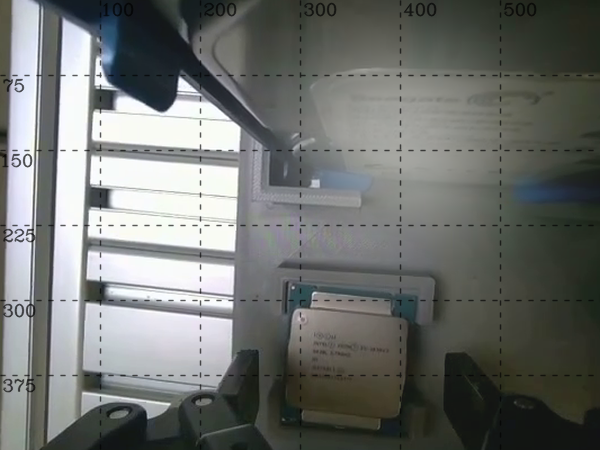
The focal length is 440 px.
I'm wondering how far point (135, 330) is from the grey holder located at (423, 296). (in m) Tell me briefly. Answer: Best guess: 0.120 m.
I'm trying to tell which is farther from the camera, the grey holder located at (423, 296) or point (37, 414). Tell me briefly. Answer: Point (37, 414) is deeper.
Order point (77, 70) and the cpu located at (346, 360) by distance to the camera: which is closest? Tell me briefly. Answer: The cpu located at (346, 360), it seems.
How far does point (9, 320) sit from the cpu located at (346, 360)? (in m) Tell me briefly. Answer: approx 0.147 m
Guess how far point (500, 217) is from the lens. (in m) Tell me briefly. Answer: Maybe 0.160 m.
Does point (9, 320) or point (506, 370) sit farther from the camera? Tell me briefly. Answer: Point (9, 320) is the farther one.
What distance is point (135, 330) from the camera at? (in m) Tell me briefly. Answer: Around 0.188 m.
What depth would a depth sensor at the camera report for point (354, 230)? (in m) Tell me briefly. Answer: The camera is 0.167 m from point (354, 230).
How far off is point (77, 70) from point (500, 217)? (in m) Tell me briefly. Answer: Best guess: 0.178 m.
